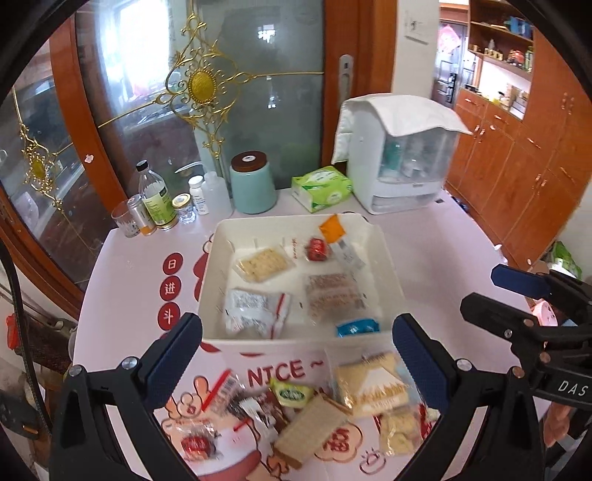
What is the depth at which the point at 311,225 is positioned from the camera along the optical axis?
0.451m

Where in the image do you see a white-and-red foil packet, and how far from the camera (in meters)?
[255, 310], 0.351 meters

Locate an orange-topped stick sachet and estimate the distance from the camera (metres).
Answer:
[337,239], 0.420 metres

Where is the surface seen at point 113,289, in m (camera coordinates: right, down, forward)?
(-0.451, 0.096, 0.429)

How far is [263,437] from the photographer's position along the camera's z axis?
260 mm

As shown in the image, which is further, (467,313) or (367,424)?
(367,424)

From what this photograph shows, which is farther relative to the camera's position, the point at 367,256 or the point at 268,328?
the point at 367,256

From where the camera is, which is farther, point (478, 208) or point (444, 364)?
point (478, 208)

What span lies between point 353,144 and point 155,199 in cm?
50.5

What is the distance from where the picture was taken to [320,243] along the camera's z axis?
0.453 metres

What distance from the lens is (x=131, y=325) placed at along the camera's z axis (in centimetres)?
37.3

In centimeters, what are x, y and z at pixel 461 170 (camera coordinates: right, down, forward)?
(157.5, -75.6, 161.8)

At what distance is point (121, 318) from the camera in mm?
383

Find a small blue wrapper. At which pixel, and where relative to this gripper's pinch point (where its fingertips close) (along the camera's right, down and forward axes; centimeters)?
[357, 327], offset (10.5, 9.3, 22.4)

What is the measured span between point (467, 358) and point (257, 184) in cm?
59.1

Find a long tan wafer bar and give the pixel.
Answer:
[310, 426]

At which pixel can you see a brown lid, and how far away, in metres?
(249, 162), 0.490 metres

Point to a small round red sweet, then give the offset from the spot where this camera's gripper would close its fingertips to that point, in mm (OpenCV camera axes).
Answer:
(317, 248), offset (45, -38, 315)

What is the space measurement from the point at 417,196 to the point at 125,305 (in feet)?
2.540

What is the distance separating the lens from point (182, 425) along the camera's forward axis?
0.261 m

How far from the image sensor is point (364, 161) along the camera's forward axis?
1.570ft

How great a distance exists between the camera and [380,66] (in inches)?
15.88

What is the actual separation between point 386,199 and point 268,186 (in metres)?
0.290
